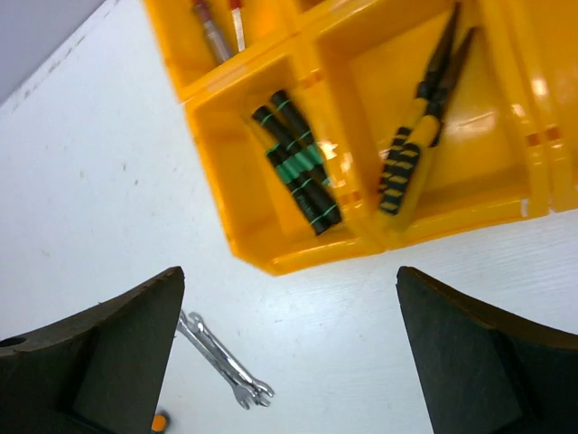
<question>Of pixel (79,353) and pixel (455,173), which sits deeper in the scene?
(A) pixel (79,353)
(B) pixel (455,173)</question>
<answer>B</answer>
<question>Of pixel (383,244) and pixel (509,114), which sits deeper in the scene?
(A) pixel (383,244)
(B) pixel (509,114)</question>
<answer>A</answer>
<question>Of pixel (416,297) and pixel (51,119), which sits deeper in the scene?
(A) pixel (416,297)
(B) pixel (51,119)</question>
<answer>B</answer>
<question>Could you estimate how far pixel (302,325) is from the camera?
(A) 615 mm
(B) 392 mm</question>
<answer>B</answer>
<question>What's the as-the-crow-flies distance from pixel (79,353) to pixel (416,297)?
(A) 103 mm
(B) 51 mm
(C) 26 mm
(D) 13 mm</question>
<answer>A</answer>
